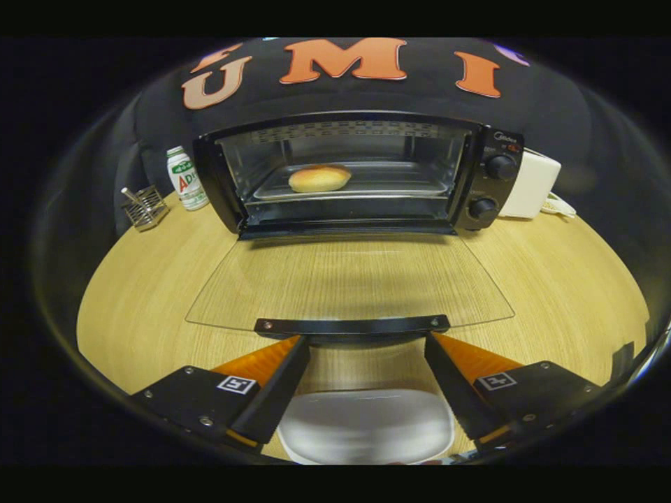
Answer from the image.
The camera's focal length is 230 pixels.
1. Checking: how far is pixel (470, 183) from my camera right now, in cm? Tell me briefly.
21.6 cm, roughly.
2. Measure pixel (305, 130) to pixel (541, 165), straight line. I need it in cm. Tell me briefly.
35.7 cm or so.
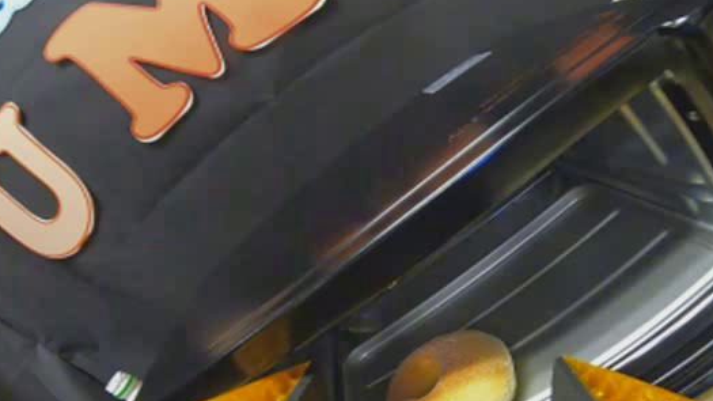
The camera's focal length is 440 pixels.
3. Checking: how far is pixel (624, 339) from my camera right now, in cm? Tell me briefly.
16.7 cm, roughly.
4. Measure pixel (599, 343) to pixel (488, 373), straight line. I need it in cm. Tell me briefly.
5.7 cm or so.
